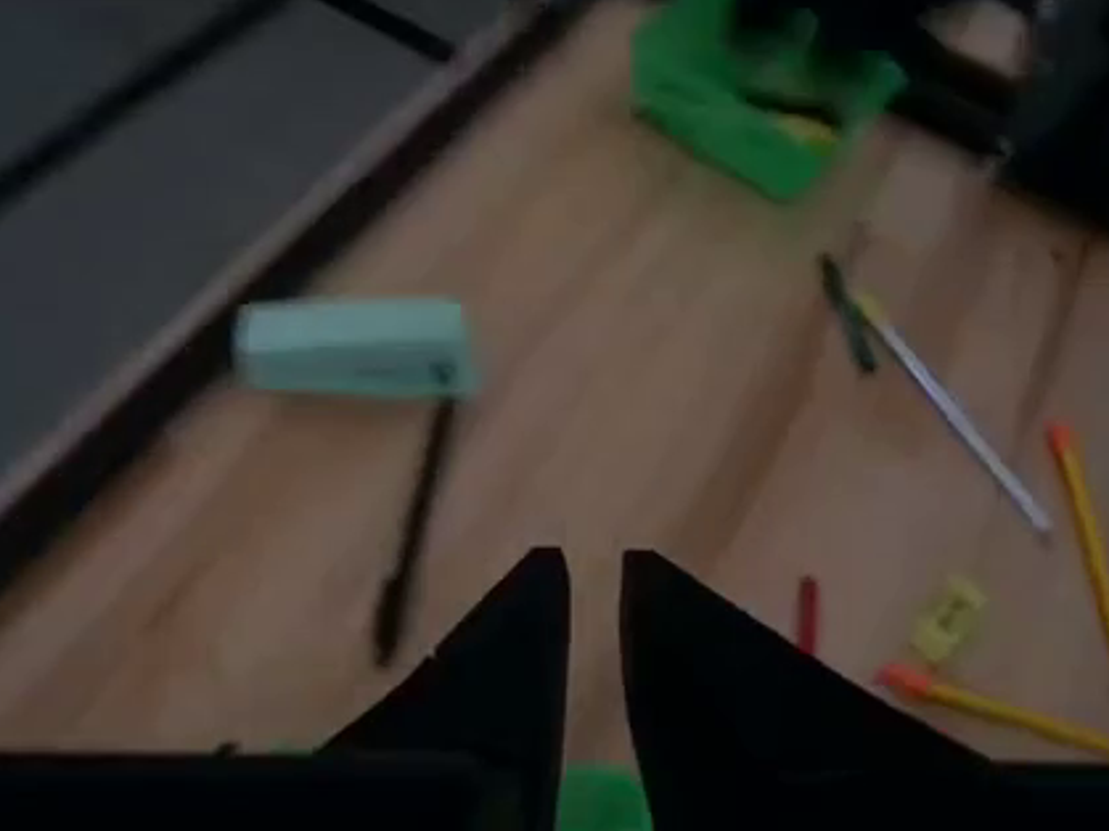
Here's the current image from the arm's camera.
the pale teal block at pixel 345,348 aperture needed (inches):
2
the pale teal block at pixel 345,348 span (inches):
5
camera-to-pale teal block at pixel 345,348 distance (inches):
17
